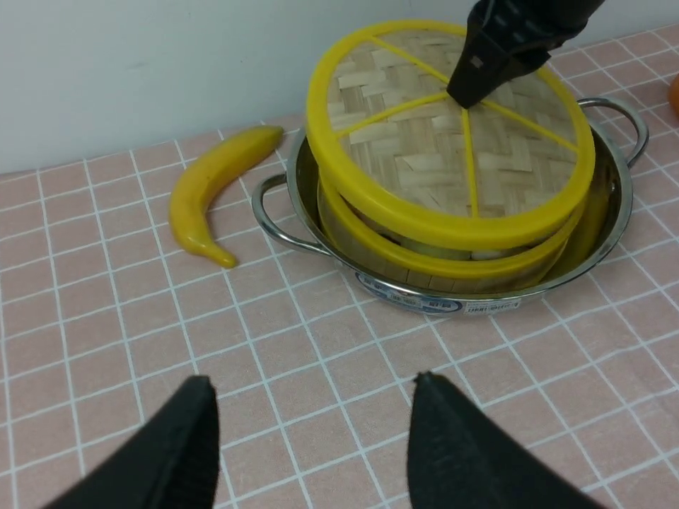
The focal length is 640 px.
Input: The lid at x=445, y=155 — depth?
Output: 18.5 inches.
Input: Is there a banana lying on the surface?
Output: Yes, there is.
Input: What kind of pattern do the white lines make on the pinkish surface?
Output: A grid of squares
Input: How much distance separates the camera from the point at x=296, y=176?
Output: 21.0 inches.
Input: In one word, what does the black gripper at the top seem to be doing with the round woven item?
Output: Lifting
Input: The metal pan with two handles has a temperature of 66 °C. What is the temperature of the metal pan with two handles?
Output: The metal pan's temperature is 66 °C.
